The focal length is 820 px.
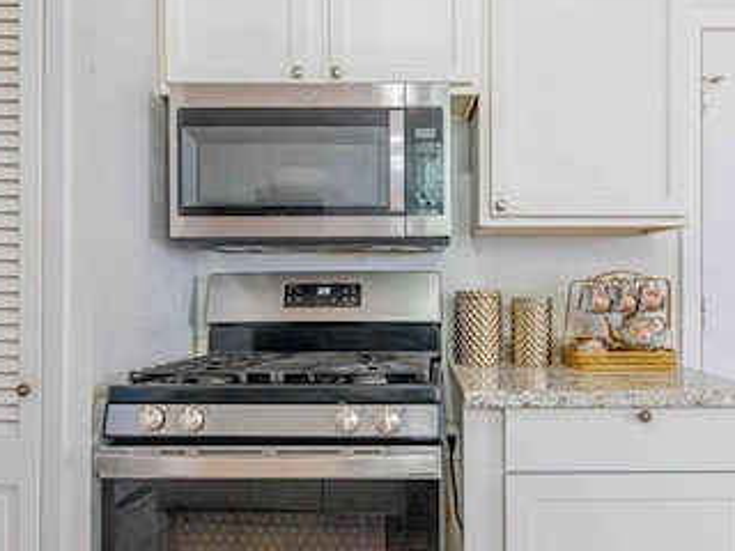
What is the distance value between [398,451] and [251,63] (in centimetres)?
107

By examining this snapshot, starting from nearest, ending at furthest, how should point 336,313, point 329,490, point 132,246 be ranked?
point 329,490 < point 132,246 < point 336,313

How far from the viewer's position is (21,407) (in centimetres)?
170

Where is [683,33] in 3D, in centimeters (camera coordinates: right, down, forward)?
(81, -62, 207)

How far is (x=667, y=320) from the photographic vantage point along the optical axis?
234 centimetres

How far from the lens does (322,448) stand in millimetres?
1657

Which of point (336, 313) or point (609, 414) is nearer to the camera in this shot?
point (609, 414)

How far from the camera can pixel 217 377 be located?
5.82 feet

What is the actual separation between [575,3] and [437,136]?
1.66ft

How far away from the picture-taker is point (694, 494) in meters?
1.70

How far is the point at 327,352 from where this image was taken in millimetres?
2326

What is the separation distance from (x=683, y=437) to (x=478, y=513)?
47 centimetres

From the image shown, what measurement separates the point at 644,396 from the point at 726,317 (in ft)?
3.08

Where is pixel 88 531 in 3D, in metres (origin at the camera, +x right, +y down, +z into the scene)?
(-0.56, 0.52, 1.69)

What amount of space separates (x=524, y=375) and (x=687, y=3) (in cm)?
104

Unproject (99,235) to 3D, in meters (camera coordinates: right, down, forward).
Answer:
(-0.56, -0.08, 1.75)

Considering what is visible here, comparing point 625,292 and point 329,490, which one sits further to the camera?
point 625,292

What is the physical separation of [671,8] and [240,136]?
114 centimetres

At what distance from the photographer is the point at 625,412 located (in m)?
1.73

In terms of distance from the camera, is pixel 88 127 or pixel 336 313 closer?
pixel 88 127

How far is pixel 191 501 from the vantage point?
1678mm

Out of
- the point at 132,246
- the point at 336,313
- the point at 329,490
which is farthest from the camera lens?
the point at 336,313

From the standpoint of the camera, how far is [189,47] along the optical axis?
2.13 m
